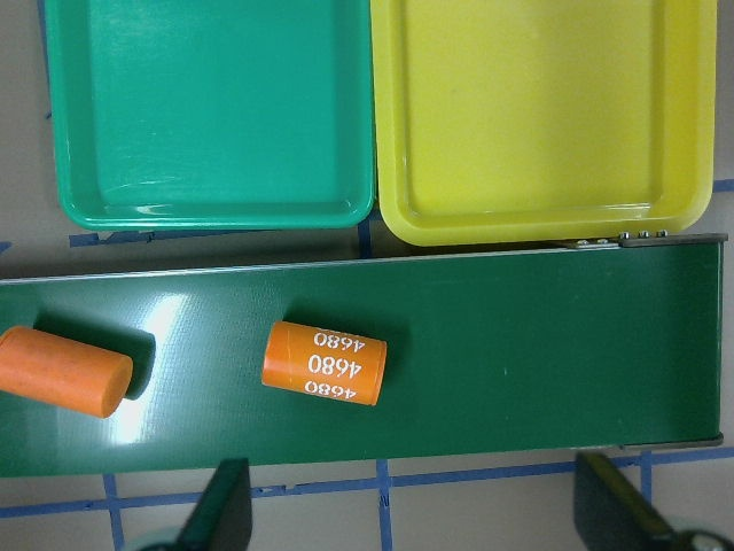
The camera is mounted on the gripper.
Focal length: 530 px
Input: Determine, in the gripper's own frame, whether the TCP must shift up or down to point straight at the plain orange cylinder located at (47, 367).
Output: down
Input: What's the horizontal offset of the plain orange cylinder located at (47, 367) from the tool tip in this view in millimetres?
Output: left by 239
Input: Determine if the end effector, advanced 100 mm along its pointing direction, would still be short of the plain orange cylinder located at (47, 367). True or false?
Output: true
